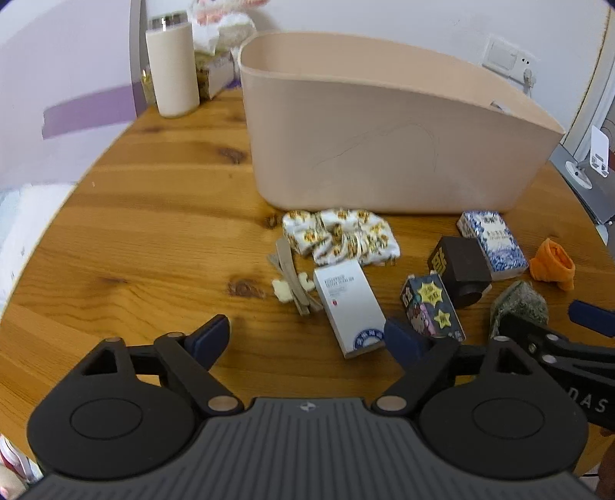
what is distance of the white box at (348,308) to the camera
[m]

approximately 0.170 metres

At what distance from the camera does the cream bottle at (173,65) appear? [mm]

approximately 293 millimetres

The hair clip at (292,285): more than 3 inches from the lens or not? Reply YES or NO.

YES

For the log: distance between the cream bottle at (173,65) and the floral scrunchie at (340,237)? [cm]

approximately 32.4 centimetres

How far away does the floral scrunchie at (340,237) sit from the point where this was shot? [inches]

approximately 7.9 inches

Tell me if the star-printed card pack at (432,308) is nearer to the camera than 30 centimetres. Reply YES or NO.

YES

